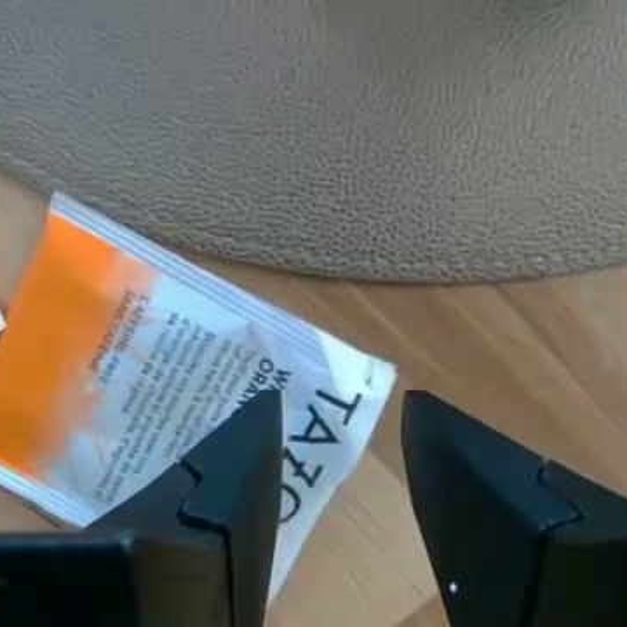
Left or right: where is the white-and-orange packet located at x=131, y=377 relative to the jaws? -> Left, I think.
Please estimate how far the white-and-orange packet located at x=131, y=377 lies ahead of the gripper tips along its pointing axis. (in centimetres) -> It's 1.8 centimetres.
